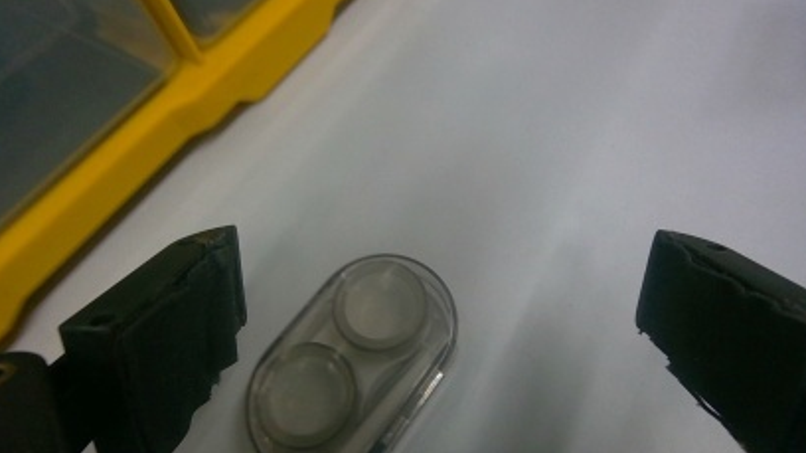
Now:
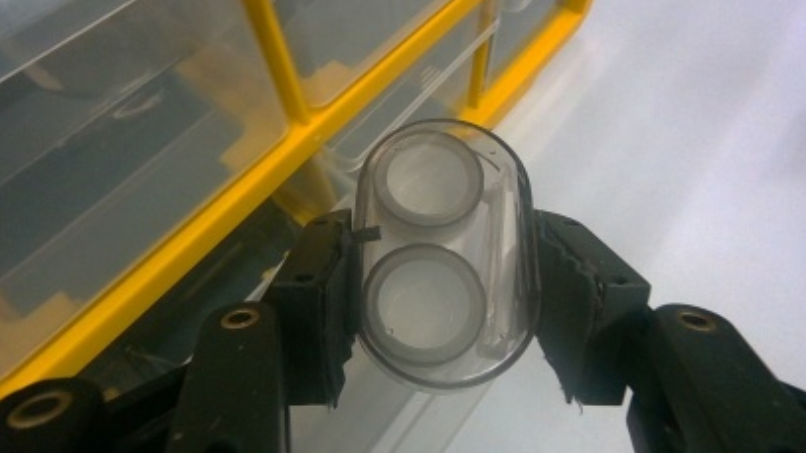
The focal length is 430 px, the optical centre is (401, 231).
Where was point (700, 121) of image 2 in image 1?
[593, 45]
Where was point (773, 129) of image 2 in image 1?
[709, 42]
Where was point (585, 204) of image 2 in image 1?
[401, 203]
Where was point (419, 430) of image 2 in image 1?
out of view
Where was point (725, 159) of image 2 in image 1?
[638, 96]
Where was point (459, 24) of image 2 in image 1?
out of view
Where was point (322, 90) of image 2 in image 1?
out of view
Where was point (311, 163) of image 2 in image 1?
out of view
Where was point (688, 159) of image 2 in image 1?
[576, 104]
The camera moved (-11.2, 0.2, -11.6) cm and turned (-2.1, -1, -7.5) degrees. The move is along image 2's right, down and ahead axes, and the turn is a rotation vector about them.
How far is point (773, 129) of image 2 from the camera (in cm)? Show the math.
Match in image 1: (709, 42)
Lens distortion: small
With the camera's turn undone = (709, 42) rotated by (2.1, 1, 7.5) degrees = (749, 64)
Disparity in y = 64 − 129 = -65 px
Pixels from centre = 64 − 231 = -167 px
Depth = (focal length × move down − pixels from centre × move ahead) ÷ disparity = (430 × 0.2 − (-167) × (-11.6)) ÷ (-65) = (86 − 1937.2) ÷ (-65) = -1851.2 ÷ (-65) = 28.5 cm
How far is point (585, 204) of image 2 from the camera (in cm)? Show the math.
Match in image 1: (401, 203)
Lens distortion: small
With the camera's turn undone = (401, 203) rotated by (2.1, 1, 7.5) degrees = (413, 188)
Disparity in x = 413 − 585 = -172 px
Pixels from centre = 413 − 401 = 12 px
Depth = (focal length × move right − pixels from centre × move ahead) ÷ disparity = (430 × (-11.2) − 12 × (-11.6)) ÷ (-172) = (-4816 − (-139.2)) ÷ (-172) = -4676.8 ÷ (-172) = 27.2 cm
